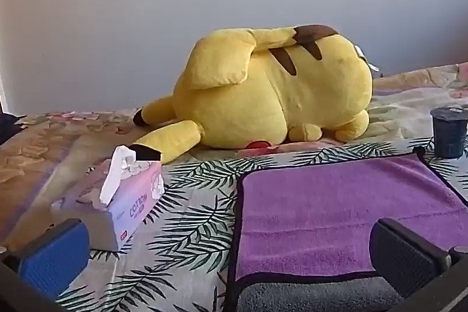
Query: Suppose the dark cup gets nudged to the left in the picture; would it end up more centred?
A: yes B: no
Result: A: yes
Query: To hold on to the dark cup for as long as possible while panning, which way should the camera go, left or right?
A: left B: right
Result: B: right
